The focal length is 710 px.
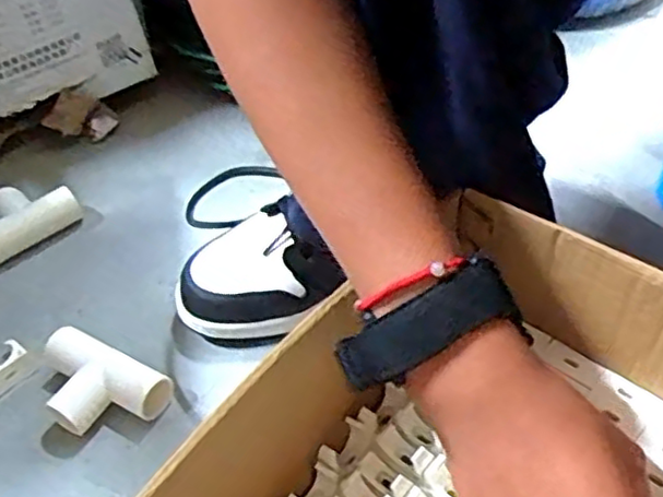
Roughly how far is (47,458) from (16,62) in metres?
0.335

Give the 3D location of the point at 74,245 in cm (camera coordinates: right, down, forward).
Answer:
(-20.1, -0.2, 56.4)

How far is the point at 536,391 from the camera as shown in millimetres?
275

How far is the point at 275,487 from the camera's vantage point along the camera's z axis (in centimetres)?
36.8

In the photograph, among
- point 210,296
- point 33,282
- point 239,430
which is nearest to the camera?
point 239,430

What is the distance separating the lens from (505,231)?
37.8cm

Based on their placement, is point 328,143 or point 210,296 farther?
point 210,296

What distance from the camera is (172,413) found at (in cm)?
44.7

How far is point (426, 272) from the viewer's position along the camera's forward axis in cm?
27.4

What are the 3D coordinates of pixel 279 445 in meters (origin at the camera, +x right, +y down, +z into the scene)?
(-0.026, 0.098, 0.353)

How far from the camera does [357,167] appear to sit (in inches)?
11.26

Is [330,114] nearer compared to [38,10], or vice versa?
[330,114]

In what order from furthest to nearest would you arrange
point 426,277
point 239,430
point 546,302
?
point 546,302, point 239,430, point 426,277

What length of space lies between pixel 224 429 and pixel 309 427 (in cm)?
7.9

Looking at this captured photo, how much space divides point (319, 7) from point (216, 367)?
26.5cm

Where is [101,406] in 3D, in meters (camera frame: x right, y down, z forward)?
(-0.143, 0.099, 0.442)

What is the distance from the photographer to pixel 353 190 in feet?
0.940

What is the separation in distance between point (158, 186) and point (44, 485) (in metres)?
0.261

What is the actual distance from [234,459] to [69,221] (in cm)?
32.6

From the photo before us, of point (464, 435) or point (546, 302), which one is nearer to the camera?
point (464, 435)

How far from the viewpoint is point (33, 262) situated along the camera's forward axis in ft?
1.815

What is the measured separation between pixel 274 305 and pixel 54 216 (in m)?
0.221

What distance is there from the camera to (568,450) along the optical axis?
0.270m
